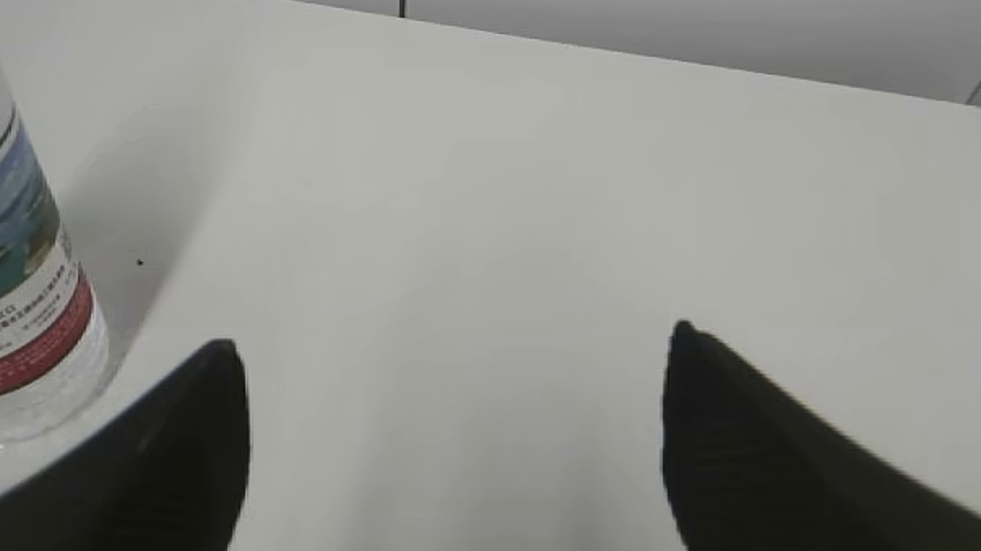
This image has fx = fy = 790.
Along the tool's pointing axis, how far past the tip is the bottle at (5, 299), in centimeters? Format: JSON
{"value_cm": 10.0}
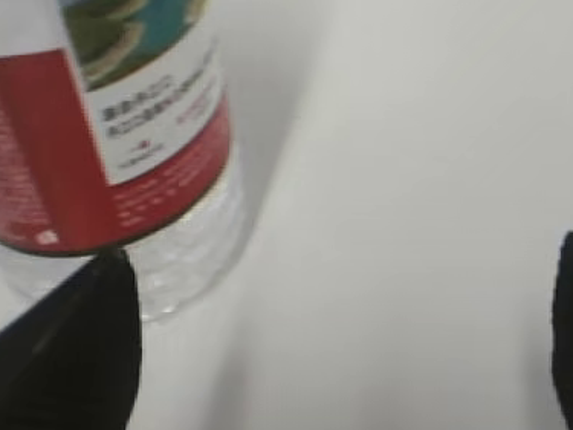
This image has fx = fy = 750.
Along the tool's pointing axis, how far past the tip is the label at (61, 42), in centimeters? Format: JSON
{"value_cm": 2.5}
